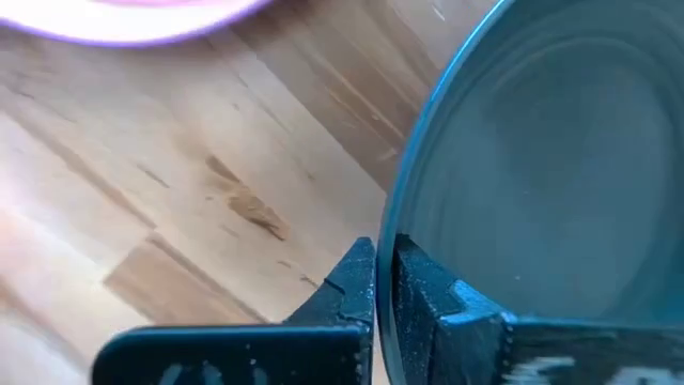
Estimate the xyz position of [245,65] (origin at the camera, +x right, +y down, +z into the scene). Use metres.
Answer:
(-0.043, -0.053, 0.143)

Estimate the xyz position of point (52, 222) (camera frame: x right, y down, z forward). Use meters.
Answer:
(-0.138, 0.014, 0.160)

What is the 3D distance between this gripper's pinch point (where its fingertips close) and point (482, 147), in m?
0.060

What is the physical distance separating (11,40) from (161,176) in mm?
77

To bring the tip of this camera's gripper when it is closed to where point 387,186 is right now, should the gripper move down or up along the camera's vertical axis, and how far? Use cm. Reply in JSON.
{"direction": "up", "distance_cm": 2.1}

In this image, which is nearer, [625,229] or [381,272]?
[381,272]

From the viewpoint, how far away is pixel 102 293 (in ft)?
0.559

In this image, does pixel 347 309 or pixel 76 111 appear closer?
pixel 347 309

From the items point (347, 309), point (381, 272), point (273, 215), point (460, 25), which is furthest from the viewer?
point (273, 215)

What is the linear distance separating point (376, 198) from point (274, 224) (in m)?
0.050

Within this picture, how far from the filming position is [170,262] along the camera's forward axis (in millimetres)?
167

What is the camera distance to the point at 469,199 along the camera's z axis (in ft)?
0.446

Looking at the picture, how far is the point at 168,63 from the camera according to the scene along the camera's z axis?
14.2 centimetres

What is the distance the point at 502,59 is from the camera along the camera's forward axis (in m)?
0.125

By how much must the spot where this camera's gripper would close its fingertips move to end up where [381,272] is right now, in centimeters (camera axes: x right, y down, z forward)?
(-0.2, 0.2, -2.0)

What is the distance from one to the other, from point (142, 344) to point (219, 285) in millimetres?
148

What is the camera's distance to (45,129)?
0.148 m

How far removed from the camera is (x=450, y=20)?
14.1 centimetres

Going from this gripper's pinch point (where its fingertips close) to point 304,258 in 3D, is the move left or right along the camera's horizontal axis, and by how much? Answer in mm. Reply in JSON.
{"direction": "left", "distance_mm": 32}

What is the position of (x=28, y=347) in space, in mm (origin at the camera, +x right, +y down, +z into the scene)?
(-166, 80, 178)

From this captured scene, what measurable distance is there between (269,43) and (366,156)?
62 mm

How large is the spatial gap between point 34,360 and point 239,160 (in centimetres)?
15.8

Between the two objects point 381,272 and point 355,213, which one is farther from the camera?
point 355,213

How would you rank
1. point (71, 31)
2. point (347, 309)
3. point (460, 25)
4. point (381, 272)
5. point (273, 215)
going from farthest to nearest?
point (273, 215)
point (460, 25)
point (71, 31)
point (381, 272)
point (347, 309)

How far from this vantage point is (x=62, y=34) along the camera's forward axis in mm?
117

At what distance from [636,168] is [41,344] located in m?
0.310

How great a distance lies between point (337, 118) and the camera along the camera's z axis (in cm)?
15.0
